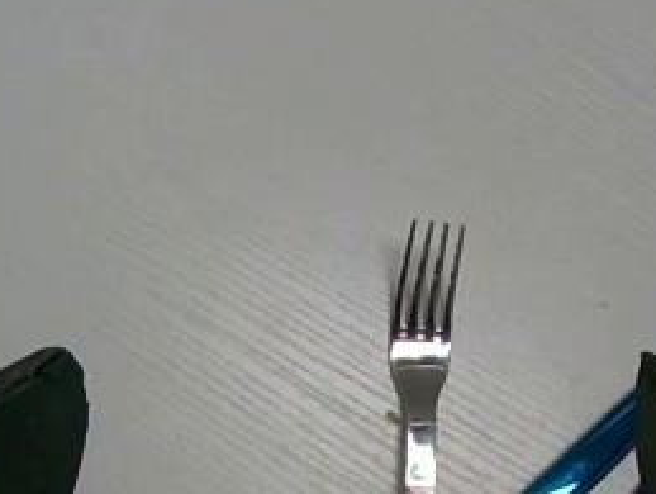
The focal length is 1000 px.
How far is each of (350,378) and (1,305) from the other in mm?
132

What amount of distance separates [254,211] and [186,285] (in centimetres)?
4.0

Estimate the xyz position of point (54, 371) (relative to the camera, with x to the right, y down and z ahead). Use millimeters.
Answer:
(-38, 17, 141)

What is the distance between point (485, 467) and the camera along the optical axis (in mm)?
380

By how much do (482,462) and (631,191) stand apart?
13.7 centimetres

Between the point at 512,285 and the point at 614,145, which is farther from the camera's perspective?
the point at 614,145

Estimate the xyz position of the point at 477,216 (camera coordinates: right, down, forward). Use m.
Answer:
(0.062, -0.013, 0.410)

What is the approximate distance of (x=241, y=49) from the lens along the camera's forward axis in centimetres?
41.7

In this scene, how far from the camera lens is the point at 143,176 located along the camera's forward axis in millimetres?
395

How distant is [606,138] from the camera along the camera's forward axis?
1.409 feet

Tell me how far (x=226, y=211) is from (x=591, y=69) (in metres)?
0.176

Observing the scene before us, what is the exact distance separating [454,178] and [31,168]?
0.168 m

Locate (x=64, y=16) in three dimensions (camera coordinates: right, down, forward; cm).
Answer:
(-10.6, -9.3, 41.0)

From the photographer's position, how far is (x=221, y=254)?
39.0 cm

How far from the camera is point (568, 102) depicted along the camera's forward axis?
0.432 meters

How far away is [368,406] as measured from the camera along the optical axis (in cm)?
38.0

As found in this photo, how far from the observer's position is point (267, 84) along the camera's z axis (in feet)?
1.358

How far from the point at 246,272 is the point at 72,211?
70 millimetres

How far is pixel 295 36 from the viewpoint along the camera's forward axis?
422 millimetres
